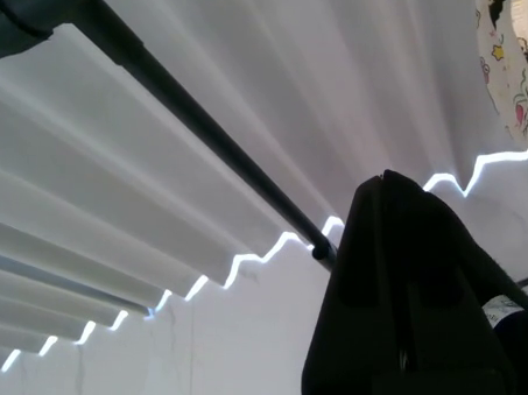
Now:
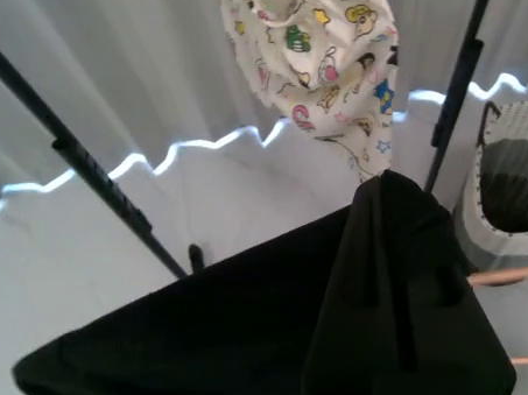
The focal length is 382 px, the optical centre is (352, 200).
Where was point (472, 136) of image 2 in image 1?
out of view
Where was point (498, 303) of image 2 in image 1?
out of view
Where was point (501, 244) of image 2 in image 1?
out of view
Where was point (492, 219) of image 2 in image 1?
out of view
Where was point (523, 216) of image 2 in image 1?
out of view
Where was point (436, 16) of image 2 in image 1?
out of view
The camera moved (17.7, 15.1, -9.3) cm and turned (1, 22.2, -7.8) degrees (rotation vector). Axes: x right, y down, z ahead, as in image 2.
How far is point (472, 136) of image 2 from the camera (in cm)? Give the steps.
Same point in image 1: out of view, so can't triangulate
Depth ≈ 161.7 cm
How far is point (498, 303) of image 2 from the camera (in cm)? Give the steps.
Same point in image 1: out of view, so can't triangulate
Depth ≈ 123.3 cm
